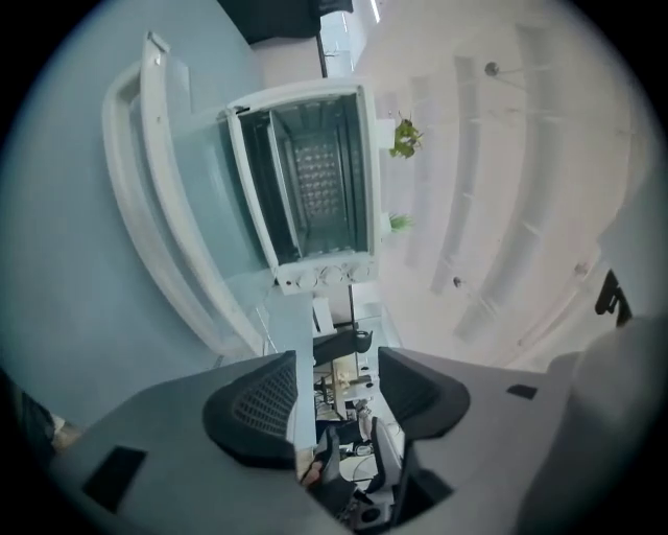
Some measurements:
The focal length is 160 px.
**Question:** More than 0.17 metres between the camera and point 373,211? (yes/no)
**Answer:** yes

**Question:** please estimate depth for point 289,288
Report lengths in m. Answer in a sentence.
**Answer:** The z-distance from the camera to point 289,288 is 0.38 metres.

**Question:** Which is closest to the camera between point 216,275 and point 374,154? Answer in a sentence.
**Answer:** For point 216,275 versus point 374,154, closer to the camera is point 216,275.

